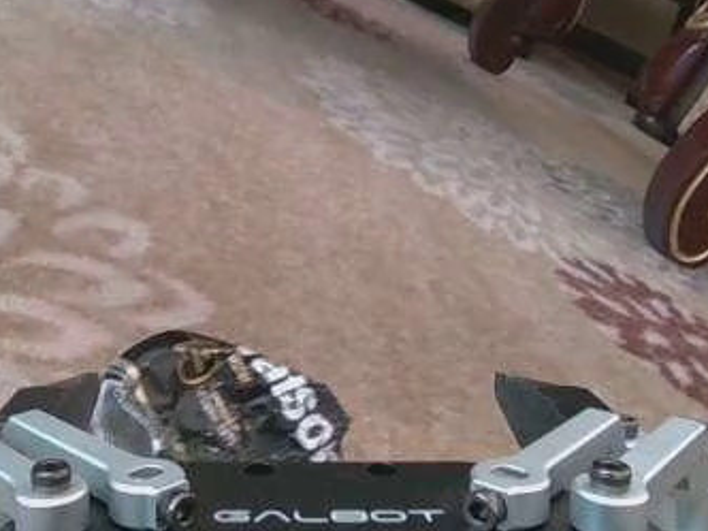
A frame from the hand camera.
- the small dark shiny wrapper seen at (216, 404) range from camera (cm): 26.6
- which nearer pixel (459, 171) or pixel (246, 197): pixel (246, 197)
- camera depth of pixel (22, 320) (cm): 31.2
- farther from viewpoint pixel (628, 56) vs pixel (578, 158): pixel (628, 56)
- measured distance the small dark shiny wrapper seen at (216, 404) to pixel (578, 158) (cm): 100.6
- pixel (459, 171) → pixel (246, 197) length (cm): 34.9
